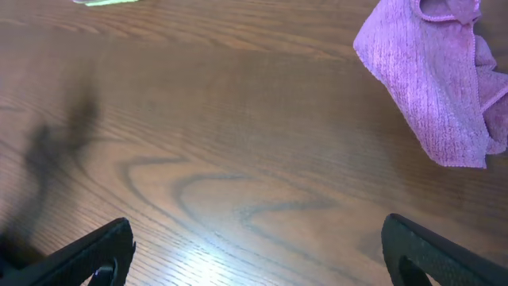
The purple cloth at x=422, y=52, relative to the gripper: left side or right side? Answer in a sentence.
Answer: The side of the gripper that the purple cloth at x=422, y=52 is on is the right.
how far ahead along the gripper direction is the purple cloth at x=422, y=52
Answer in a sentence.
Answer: The approach-axis offset between the TCP and the purple cloth at x=422, y=52 is 18.9 centimeters.
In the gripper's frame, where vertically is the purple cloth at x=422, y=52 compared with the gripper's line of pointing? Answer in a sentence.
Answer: In the tool frame, the up-or-down offset from the tool line to the purple cloth at x=422, y=52 is 4.7 centimeters up.
